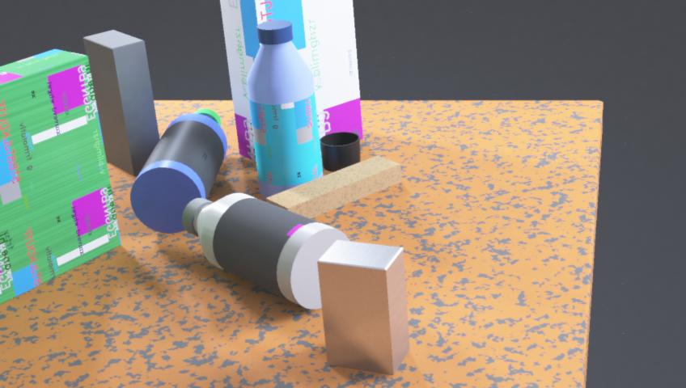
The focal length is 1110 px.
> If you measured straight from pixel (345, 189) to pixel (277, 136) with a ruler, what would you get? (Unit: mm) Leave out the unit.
74
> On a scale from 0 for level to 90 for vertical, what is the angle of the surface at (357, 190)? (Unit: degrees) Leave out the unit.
90
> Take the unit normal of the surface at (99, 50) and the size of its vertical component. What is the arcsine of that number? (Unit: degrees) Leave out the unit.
0
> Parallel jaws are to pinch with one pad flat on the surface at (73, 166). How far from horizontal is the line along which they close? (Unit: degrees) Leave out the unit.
0
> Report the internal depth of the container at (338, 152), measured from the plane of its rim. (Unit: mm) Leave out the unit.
24
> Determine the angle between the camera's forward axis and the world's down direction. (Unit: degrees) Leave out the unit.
66
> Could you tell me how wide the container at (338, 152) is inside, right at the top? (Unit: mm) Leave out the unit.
35
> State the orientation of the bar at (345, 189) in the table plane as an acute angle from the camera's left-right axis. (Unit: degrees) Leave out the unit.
39
